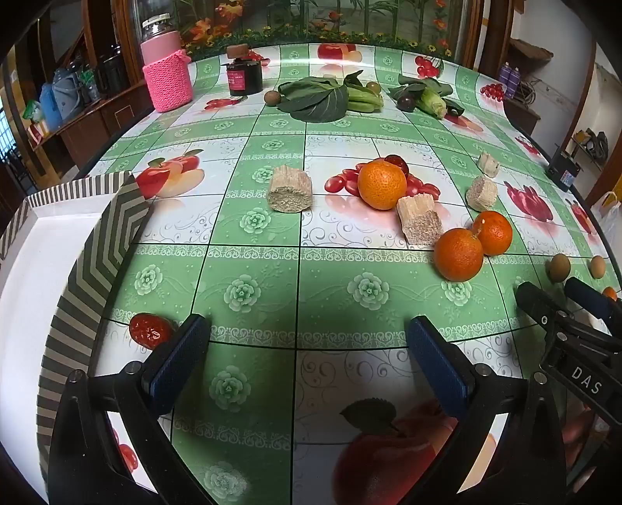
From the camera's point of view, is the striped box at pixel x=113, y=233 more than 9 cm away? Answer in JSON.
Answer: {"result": true}
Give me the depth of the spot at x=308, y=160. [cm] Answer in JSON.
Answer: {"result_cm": 19.4}
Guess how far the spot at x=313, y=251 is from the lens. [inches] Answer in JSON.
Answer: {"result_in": 5.5}
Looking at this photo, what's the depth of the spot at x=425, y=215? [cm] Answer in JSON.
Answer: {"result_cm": 12.7}
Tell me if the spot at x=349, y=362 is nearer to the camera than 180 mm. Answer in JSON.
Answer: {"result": true}
